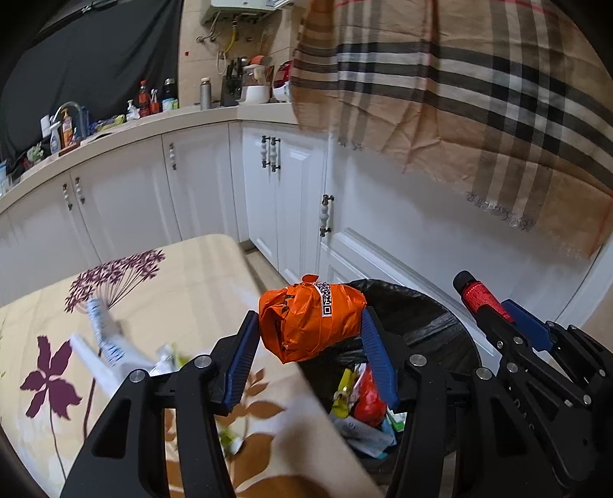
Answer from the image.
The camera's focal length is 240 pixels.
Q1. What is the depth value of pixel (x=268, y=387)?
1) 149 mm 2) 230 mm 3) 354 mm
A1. 1)

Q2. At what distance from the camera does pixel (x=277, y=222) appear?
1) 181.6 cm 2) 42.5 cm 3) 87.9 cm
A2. 3)

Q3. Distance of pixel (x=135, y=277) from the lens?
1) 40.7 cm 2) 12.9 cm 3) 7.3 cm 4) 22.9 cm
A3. 4)

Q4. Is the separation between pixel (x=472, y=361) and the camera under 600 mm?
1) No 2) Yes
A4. 2)

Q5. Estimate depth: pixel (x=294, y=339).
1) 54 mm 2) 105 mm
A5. 2)

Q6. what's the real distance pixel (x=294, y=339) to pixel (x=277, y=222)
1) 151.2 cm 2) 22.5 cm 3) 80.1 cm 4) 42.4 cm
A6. 3)

